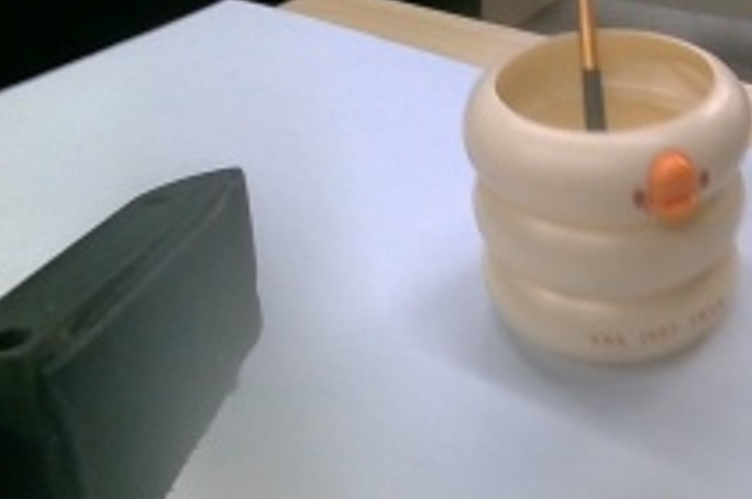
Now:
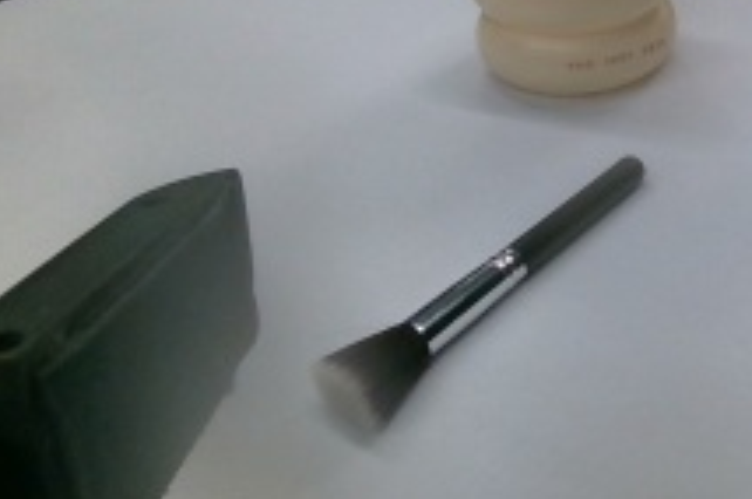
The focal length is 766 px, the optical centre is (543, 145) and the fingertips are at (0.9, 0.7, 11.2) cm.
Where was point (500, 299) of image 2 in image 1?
out of view
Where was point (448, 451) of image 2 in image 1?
out of view
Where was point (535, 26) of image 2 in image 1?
[553, 282]
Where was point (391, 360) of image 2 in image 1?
out of view
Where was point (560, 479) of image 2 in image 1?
out of view
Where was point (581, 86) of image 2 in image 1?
[609, 356]
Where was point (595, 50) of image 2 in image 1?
[629, 322]
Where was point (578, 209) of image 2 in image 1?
out of view
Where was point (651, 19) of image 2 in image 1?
[707, 277]
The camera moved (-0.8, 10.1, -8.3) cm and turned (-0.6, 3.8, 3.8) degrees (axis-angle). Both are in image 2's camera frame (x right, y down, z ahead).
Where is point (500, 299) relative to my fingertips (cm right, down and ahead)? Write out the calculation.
Same point in image 1: out of view, so can't triangulate
Estimated depth: about 25.6 cm
Right of the camera = (x - centre x) * depth / focal length = (500 - 543) * 25.6 / 766 = -1.4 cm
Down from the camera = (y - centre y) * depth / focal length = (299 - 145) * 25.6 / 766 = 5.1 cm
From the fingertips = (right, down, depth) - fingertips = (-1.4, 5.1, 25.6) - (0.9, 0.7, 11.2) = (-2.3, 4.4, 14.4) cm
If I closed now, would that point be between the fingertips? no
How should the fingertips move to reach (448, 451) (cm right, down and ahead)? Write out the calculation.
Same point in image 1: out of view, so can't triangulate
Estimated depth: about 21.1 cm
Right of the camera = (x - centre x) * depth / focal length = (448 - 543) * 21.1 / 766 = -2.6 cm
Down from the camera = (y - centre y) * depth / focal length = (451 - 145) * 21.1 / 766 = 8.4 cm
From the fingertips = (right, down, depth) - fingertips = (-2.6, 8.4, 21.1) - (0.9, 0.7, 11.2) = (-3.5, 7.7, 9.9) cm
If I closed now, would that point be between the fingertips? no
